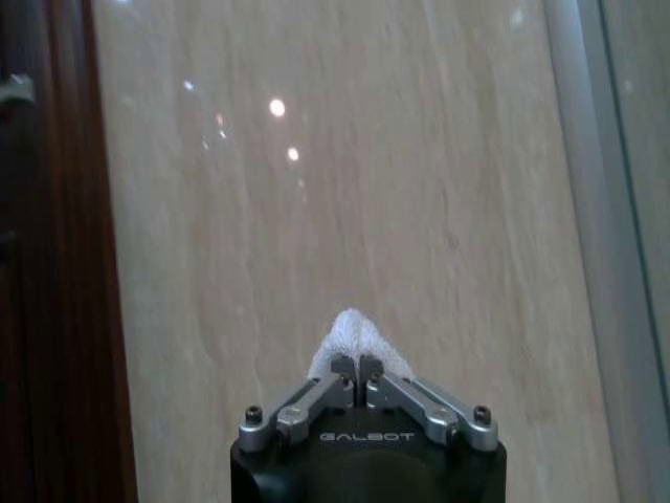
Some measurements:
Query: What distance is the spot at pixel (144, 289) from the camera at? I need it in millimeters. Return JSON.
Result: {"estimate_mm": 376}
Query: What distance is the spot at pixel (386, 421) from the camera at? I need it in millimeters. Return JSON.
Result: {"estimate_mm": 141}
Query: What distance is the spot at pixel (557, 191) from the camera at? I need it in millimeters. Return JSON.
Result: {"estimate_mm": 378}
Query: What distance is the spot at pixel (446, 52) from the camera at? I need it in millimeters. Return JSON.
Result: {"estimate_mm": 387}
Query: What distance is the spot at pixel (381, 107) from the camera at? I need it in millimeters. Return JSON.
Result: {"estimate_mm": 386}
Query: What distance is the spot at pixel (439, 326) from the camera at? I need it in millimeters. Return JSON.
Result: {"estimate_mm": 373}
